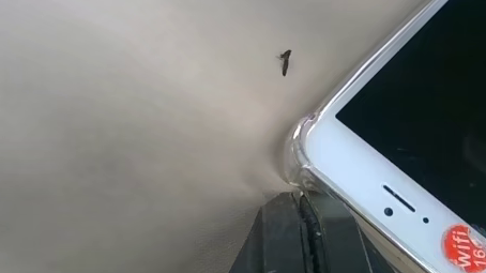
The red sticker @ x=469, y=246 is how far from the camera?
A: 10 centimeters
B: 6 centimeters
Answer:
A
